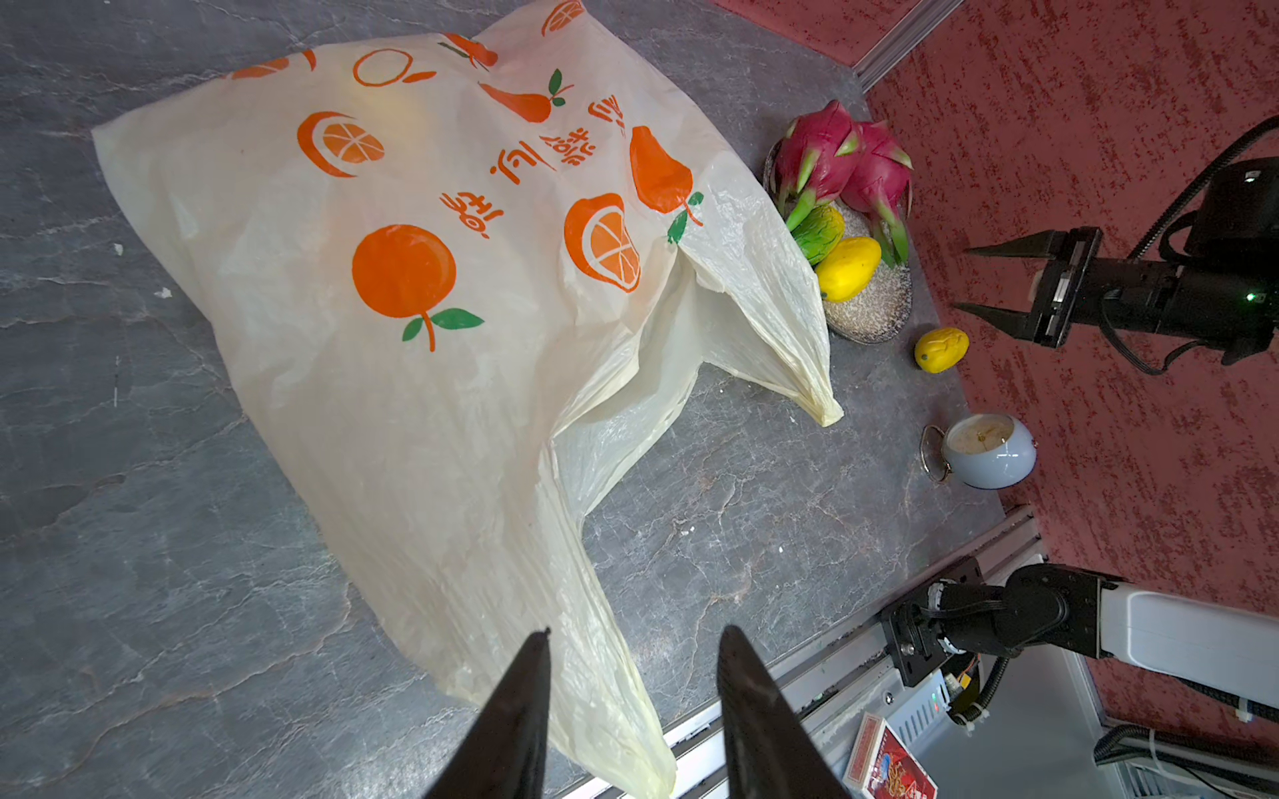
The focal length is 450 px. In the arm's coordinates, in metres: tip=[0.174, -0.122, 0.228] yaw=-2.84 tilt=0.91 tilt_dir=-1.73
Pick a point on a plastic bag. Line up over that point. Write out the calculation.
Plastic bag: at (414, 346)
Where the gripper would land: (459, 587)
Error right in the picture ≈ -0.047 m
Error up in the picture ≈ 0.095 m
Picture right, in the arm's axes = (cos(yaw), sin(yaw)) = (cos(-2.84), sin(-2.84)) = (-0.955, -0.297)
Picture up, in the arm's axes = (-sin(yaw), cos(yaw)) = (0.297, -0.955)
Move = error right * picture right + error up * picture up = -0.047 * (-0.955, -0.297) + 0.095 * (0.297, -0.955) = (0.073, -0.077) m
Goal = tip + move = (0.174, -0.122) + (0.073, -0.077) = (0.247, -0.199) m
Distance to move = sqrt(0.073^2 + (-0.077)^2) = 0.106 m
Lined up before the move (within 0.02 m)? 0.106 >= 0.02, so no
